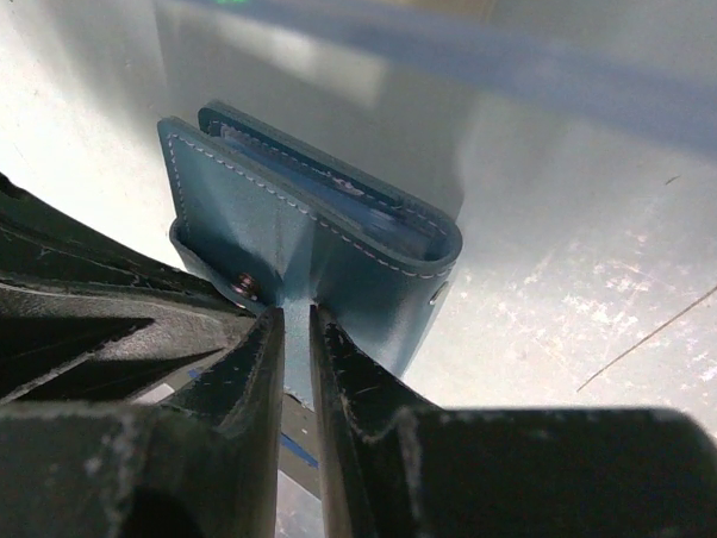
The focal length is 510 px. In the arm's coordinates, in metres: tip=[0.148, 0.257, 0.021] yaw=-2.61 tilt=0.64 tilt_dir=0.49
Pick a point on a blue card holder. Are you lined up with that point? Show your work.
Blue card holder: pixel (303, 236)
Where the gripper would land if it went straight down: (325, 282)
Offset right in the picture ≈ 0.001 m
Offset up in the picture ≈ 0.034 m
Picture right, in the arm's axes = (cos(yaw), sin(yaw)) = (cos(-2.61), sin(-2.61)) = (-0.862, -0.507)
Picture up, in the arm's axes = (-sin(yaw), cos(yaw)) = (0.507, -0.862)
Move = offset right × picture right + offset up × picture up = 0.001 × (-0.862, -0.507) + 0.034 × (0.507, -0.862) = (0.016, -0.030) m
Goal = tip + move = (0.148, 0.257) + (0.016, -0.030) = (0.164, 0.227) m
Length of the move = √(0.016² + (-0.030)²) = 0.034 m
Lined up (within 0.02 m)? 0.034 ≥ 0.02, so no
